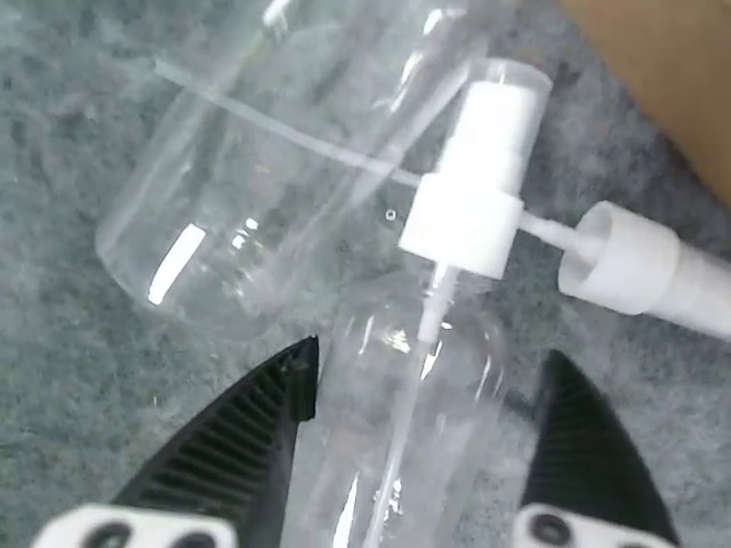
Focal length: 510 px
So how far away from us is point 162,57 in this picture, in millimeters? about 119 millimeters
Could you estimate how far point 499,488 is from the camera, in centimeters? about 16.0 centimeters
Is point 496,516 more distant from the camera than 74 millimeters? yes
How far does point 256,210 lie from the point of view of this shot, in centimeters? about 13.2 centimeters
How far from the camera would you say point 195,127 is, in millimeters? about 125 millimeters
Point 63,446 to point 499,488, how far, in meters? about 0.132 meters
